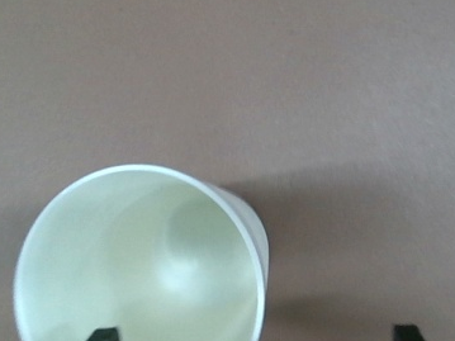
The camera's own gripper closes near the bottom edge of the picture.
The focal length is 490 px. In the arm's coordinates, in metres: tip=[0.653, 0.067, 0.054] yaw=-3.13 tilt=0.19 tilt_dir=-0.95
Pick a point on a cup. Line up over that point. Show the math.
Cup: pixel (150, 251)
Spot straight below the gripper: (257, 336)
Gap right in the image ~ -0.055 m
Gap up in the image ~ 0.022 m
Image right, in the arm's axes = (cos(yaw), sin(yaw)) = (cos(-3.13), sin(-3.13)) = (-1.000, -0.012)
Image up, in the arm's axes = (-sin(yaw), cos(yaw)) = (0.012, -1.000)
Move = gap right * image right + gap up * image up = -0.055 * (-1.000, -0.012) + 0.022 * (0.012, -1.000) = (0.055, -0.021) m
Target = tip + move = (0.653, 0.067) + (0.055, -0.021) = (0.708, 0.046) m
Length of the move = sqrt(0.055**2 + (-0.021)**2) = 0.059 m
Already lined up (within 0.02 m)? 0.059 >= 0.02, so no
